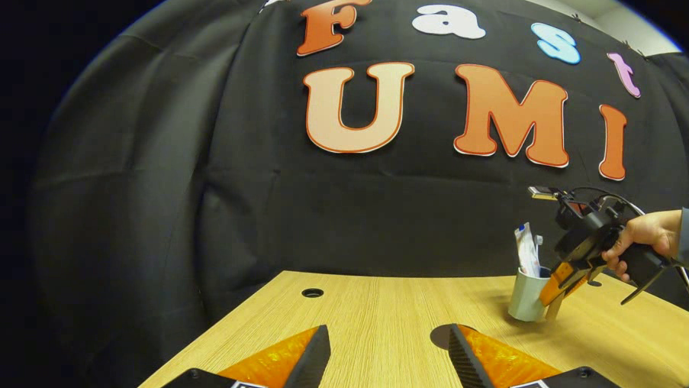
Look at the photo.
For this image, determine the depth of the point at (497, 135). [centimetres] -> 57.0 cm
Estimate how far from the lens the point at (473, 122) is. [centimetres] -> 58.2 cm
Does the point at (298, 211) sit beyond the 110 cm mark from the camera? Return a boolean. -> False
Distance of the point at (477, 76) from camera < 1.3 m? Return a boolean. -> True
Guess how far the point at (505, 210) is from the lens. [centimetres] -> 58.9 cm
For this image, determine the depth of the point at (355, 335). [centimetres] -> 36.3 cm
